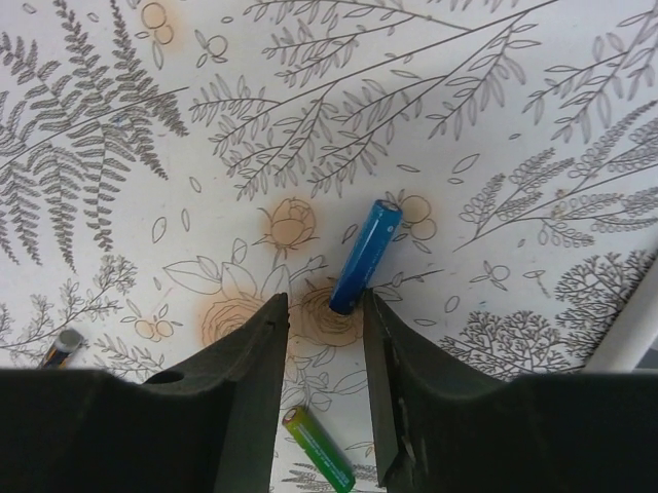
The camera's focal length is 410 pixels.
Prompt: Work out whether the spot at pixel [142, 215] or the spot at pixel [513, 451] is the more distant one.
Response: The spot at pixel [142, 215].

Prompt: From this vantage point, how far off is the spot at pixel [589, 81], in millimeters?
Response: About 115 millimeters.

Prompt: What's the as-the-crow-flies distance from the spot at pixel [513, 451] to the spot at pixel [248, 124], in millimeters?
Response: About 129 millimeters.

Prompt: Depth check: is the spot at pixel [58, 333] in front of the spot at pixel [366, 213] from the camera's point of view?
Response: No.

Prompt: How much is the distance from the spot at pixel [529, 223] to the spot at pixel [58, 333], in millimeters?
Response: About 211 millimeters.

Prompt: How far into the scene is the spot at pixel [248, 124], counting from the camera, in millimeters?
Response: About 140 millimeters.

Prompt: What's the distance between the spot at pixel [589, 81] and the spot at pixel [366, 213], in millimeters?
Response: About 76 millimeters.

Prompt: How far back from the lens is the spot at pixel [529, 223], in millimeters?
Response: About 131 millimeters.

